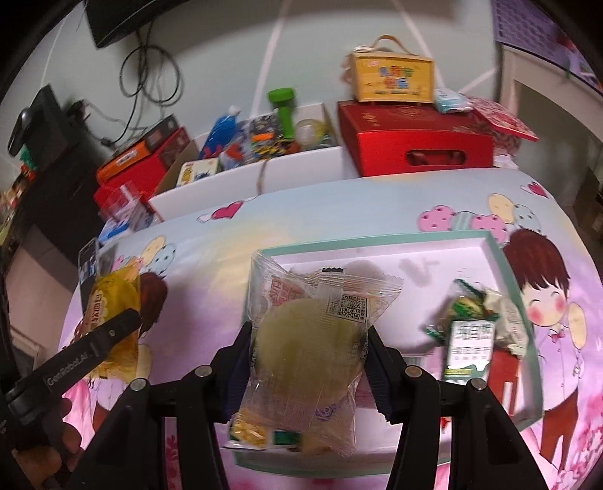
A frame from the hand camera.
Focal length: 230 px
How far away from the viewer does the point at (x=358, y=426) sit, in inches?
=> 6.4 in
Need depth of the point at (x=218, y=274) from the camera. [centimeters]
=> 29.2 cm
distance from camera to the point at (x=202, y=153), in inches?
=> 22.2 in
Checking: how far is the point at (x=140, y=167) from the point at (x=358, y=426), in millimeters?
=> 674 mm
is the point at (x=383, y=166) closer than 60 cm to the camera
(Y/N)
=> Y
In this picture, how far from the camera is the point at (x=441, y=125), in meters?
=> 0.362 m
